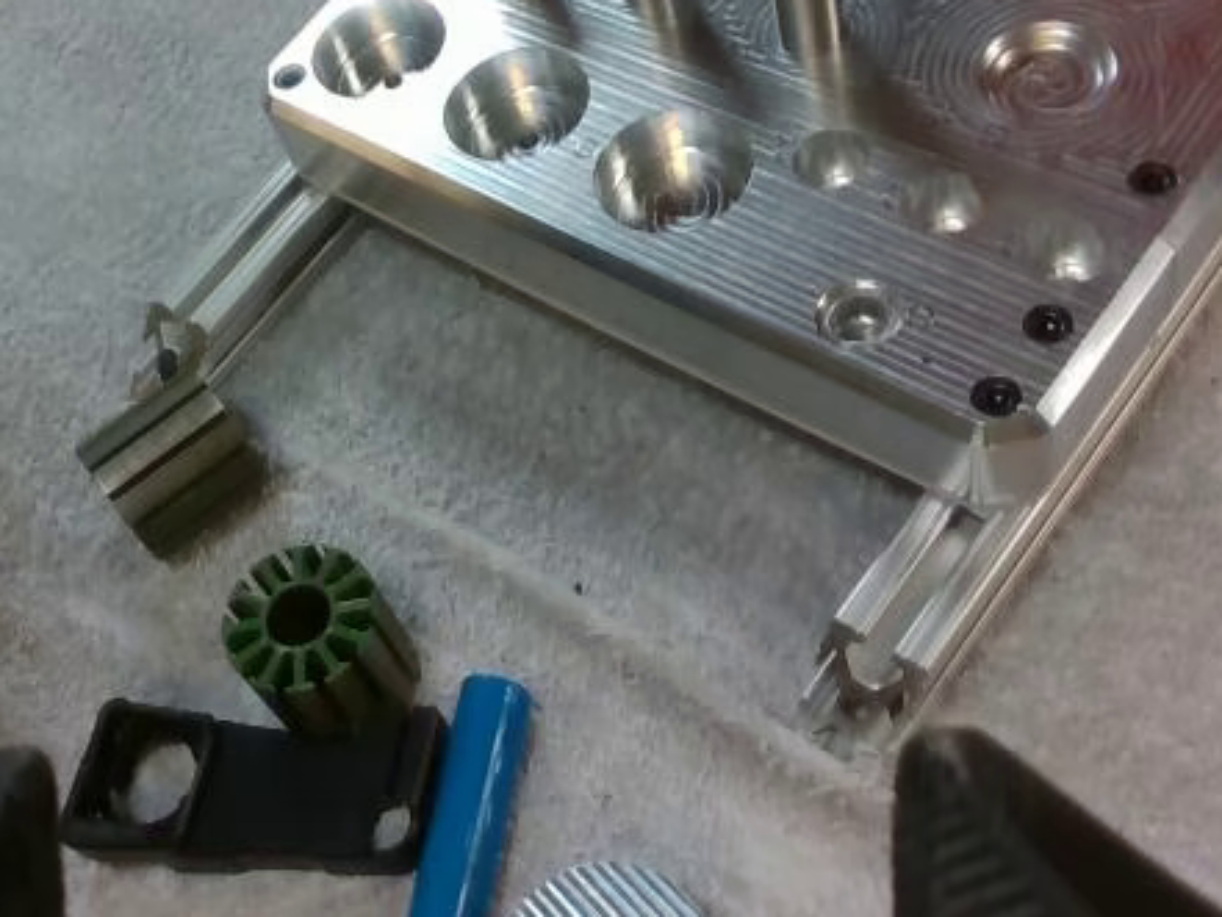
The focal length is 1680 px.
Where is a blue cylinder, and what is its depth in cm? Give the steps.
Location: (489, 738)
Edges: (434, 808), (507, 824)
Span in pixels = sqrt((507 - 434)^2 + (824 - 808)^2) = 75 px
Real span ≈ 1.8 cm
Depth = focal length * real span / span in pixels = 1680 * 1.8 / 75 = 40.3 cm
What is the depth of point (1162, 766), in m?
0.374
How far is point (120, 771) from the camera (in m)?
0.441
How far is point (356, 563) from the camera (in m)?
0.419
